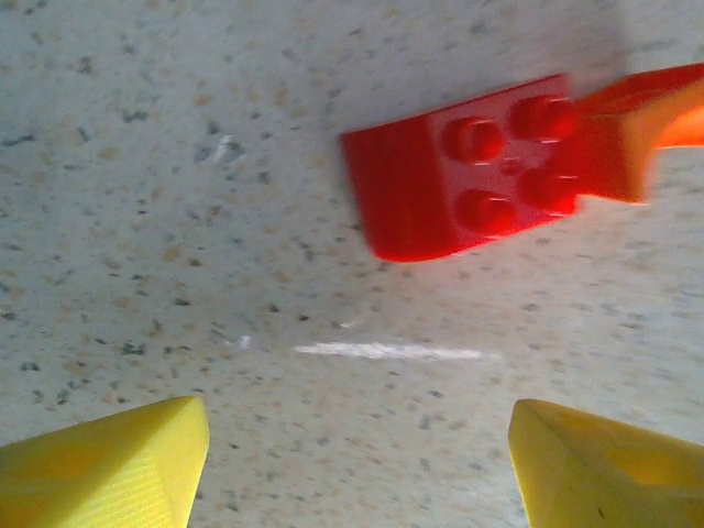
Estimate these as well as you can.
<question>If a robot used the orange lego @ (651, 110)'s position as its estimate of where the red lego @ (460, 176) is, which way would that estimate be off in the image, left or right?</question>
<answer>Right</answer>
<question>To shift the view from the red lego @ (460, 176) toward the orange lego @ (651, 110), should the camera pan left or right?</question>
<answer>Right</answer>
